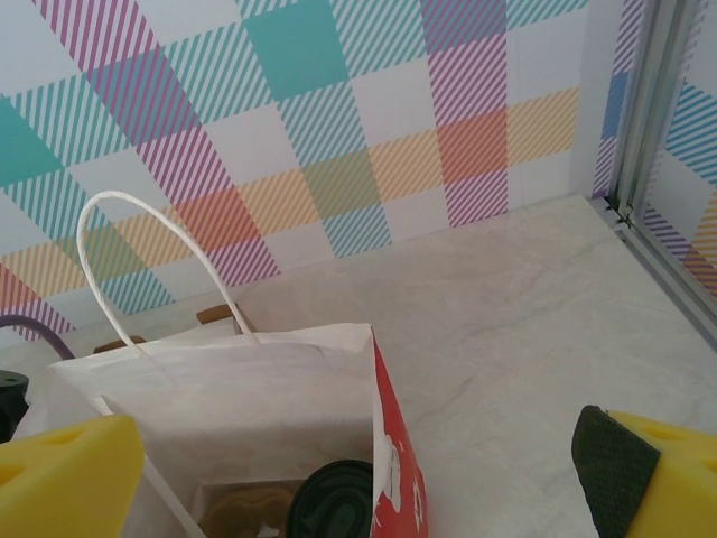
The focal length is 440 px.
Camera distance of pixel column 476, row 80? 50.5cm
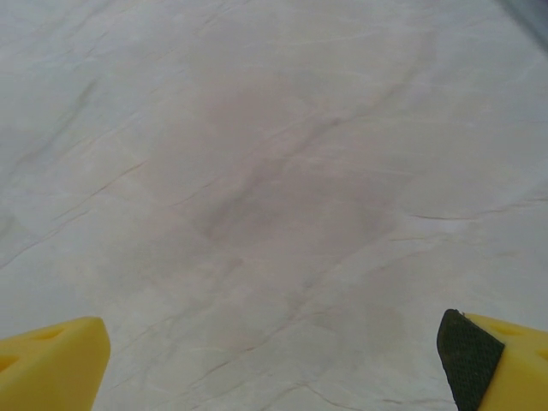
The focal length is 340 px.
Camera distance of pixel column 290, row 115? 19.2cm
